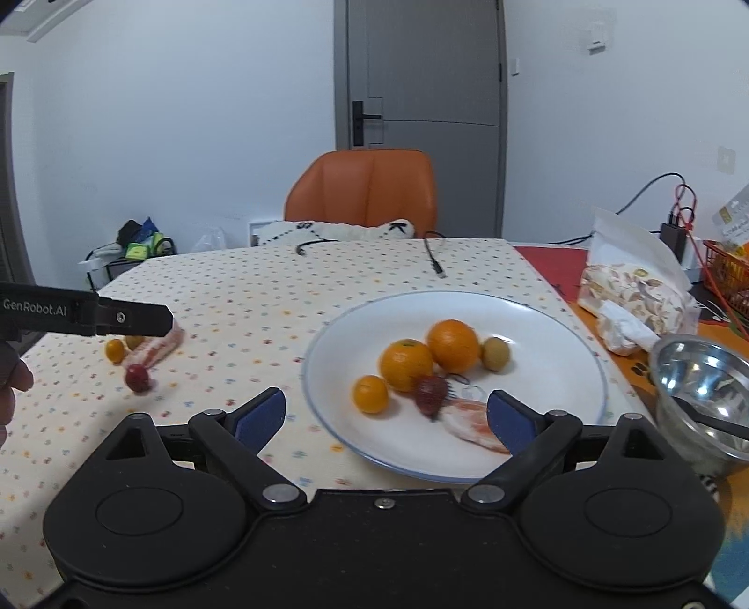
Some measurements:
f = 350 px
Give me the width of the red strawberry-like fruit near 430,392, please.

about 2.1 cm

If you stretched a string from the white plate near 552,371 straight to the red strawberry-like fruit near 430,392, how long would it be?

about 10.3 cm

